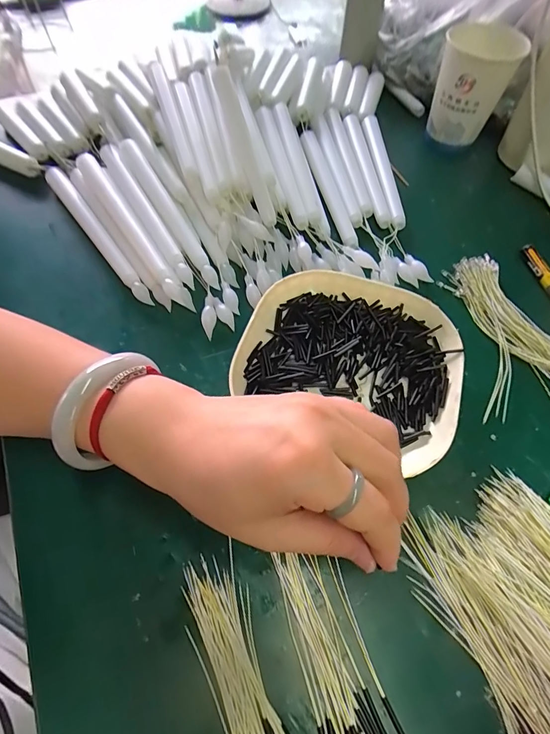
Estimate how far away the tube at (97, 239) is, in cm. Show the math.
Edge pixels: (48, 168), (149, 304)
Physical size ≈ 14.0 cm
Apparent size = sqrt((149 - 48)^2 + (304 - 168)^2) = 169 px
Focal length ≈ 390 px
Depth = focal length * physical size / apparent size = 390 * 14.0 / 169 = 32.3 cm
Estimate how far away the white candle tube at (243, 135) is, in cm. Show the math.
Edge pixels: (216, 65), (269, 226)
Physical size ≈ 14.1 cm
Apparent size = sqrt((269 - 216)^2 + (226 - 65)^2) = 169 px
Depth = focal length * physical size / apparent size = 390 * 14.1 / 169 = 32.5 cm
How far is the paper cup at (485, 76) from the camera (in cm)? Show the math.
Edge pixels: (505, 24), (433, 140)
Physical size ≈ 13.1 cm
Apparent size = sqrt((505 - 433)^2 + (140 - 24)^2) = 137 px
Depth = focal length * physical size / apparent size = 390 * 13.1 / 137 = 37.3 cm
